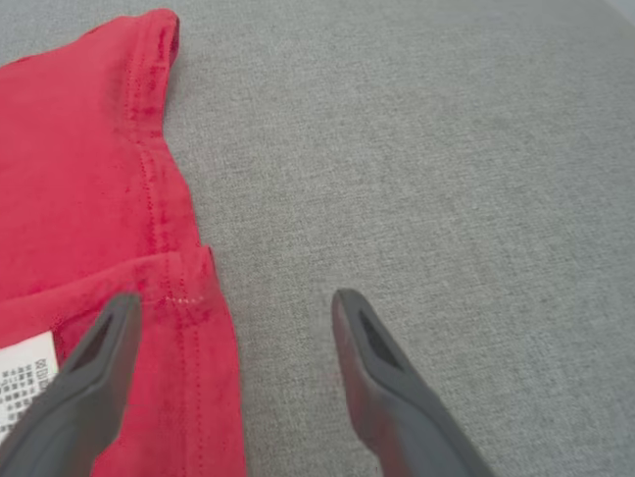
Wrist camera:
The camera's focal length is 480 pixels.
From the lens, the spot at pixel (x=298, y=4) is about 29.7cm away.
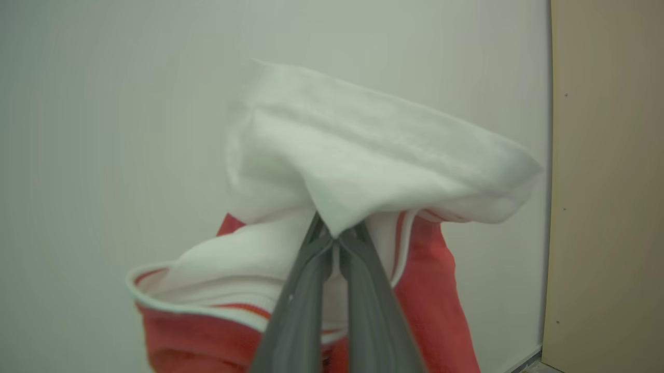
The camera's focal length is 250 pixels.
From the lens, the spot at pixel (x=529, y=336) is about 104.4cm away.
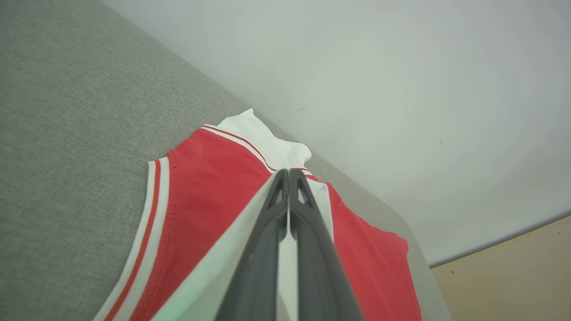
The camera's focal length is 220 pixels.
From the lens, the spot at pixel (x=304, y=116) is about 54.9cm away.
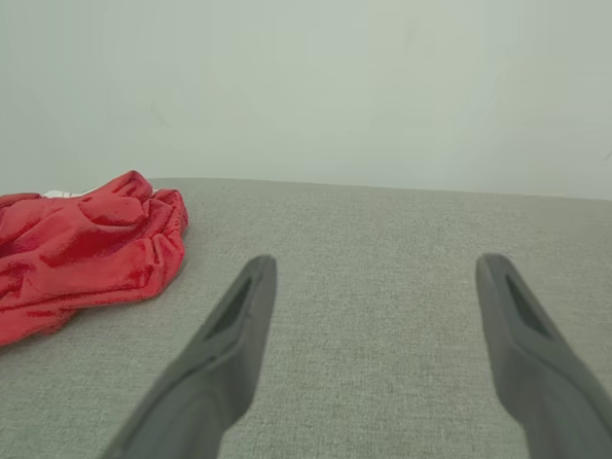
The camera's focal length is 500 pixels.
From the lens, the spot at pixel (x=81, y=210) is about 34.7cm away.
